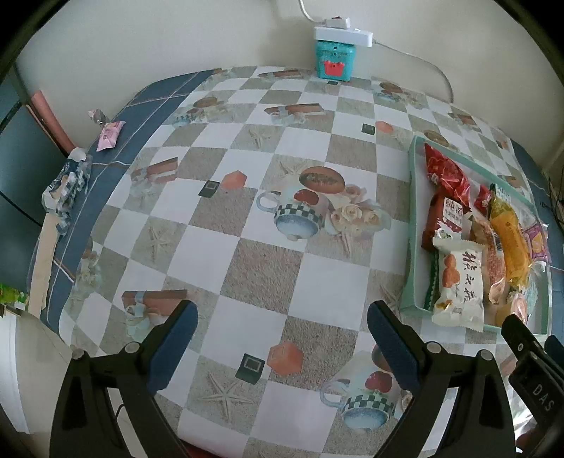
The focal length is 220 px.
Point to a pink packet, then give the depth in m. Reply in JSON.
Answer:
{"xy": [110, 135], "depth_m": 0.311}

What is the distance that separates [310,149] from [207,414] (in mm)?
322

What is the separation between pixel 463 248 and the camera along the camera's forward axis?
0.150 meters

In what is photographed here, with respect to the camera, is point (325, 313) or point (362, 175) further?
point (362, 175)

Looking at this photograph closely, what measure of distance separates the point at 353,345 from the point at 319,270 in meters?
0.077

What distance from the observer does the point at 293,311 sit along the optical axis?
0.185 m

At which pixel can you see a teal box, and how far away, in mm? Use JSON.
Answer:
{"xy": [333, 61], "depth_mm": 308}

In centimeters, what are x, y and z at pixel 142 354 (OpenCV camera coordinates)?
(-5.2, 4.2, 6.1)

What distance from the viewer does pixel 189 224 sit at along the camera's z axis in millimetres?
230

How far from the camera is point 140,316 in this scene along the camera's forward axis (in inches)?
7.41

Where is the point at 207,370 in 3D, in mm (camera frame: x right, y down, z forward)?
(-67, 117, 166)

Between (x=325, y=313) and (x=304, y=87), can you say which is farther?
(x=304, y=87)

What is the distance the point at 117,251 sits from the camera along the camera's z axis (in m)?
0.224

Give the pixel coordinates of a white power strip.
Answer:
(343, 35)

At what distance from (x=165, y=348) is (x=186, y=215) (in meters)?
0.192

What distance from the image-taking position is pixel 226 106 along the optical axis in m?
0.326

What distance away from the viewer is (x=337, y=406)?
0.476 ft

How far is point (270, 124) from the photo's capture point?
29.2 centimetres

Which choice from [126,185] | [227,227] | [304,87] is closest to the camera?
[227,227]

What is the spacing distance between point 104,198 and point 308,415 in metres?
0.405
